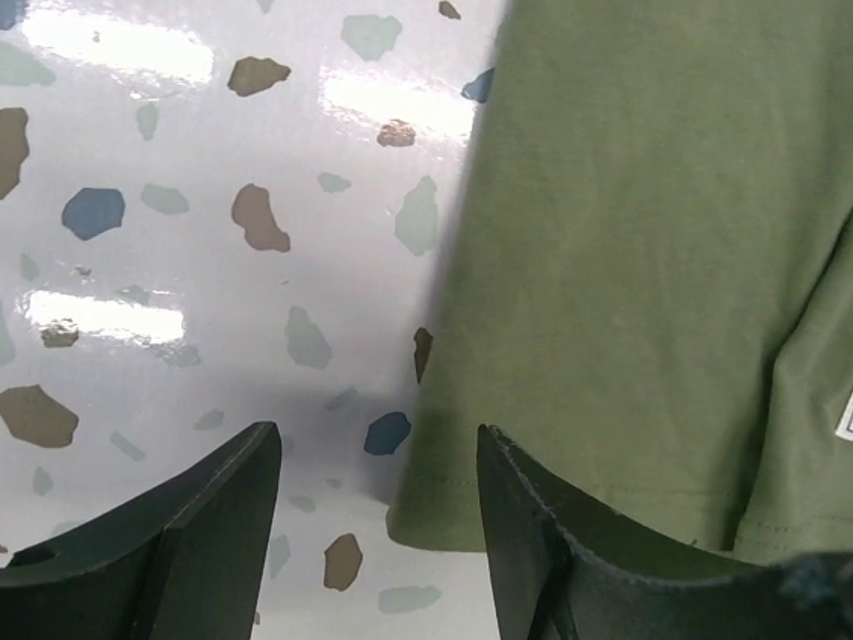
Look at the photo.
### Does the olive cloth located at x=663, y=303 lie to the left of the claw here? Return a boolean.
false

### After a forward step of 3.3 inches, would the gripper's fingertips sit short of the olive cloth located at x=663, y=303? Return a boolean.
false

